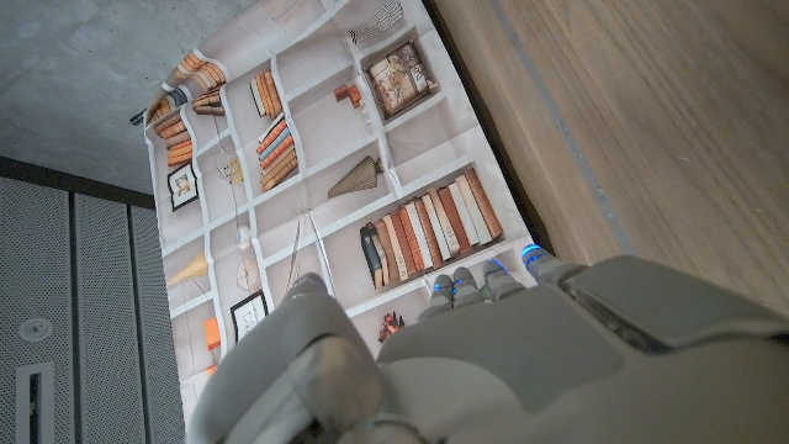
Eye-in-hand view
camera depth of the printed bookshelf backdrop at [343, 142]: 626 millimetres
